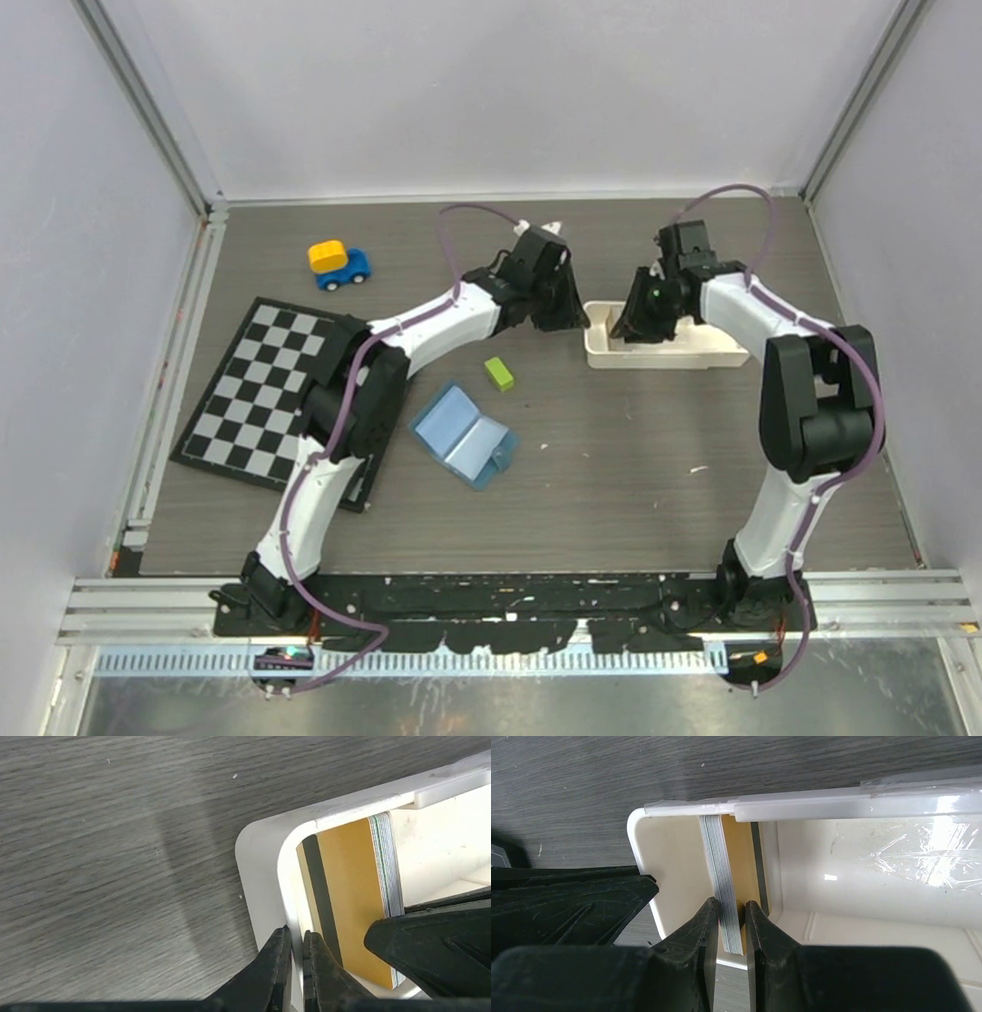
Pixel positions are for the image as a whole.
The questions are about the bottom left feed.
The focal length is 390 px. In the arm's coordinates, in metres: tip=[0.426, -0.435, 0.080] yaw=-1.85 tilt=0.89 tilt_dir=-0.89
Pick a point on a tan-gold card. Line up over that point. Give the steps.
Tan-gold card: pixel (358, 889)
Going straight down, the gripper lands at: (229, 910)
Gap right in the image ≈ 0.049 m
Gap up in the image ≈ 0.011 m
Image right, in the arm's axes = (cos(yaw), sin(yaw)) = (cos(-1.85), sin(-1.85)) = (-0.276, -0.961)
Image up, in the arm's axes = (-sin(yaw), cos(yaw)) = (0.961, -0.276)
Move = gap right × image right + gap up × image up = 0.049 × (-0.276, -0.961) + 0.011 × (0.961, -0.276) = (-0.003, -0.050) m
New position = tip + move = (0.426, -0.435) + (-0.003, -0.050) = (0.423, -0.485) m
Length of the move = √((-0.003)² + (-0.050)²) = 0.050 m
Lined up to begin with (within 0.02 m)? 0.050 ≥ 0.02, so no
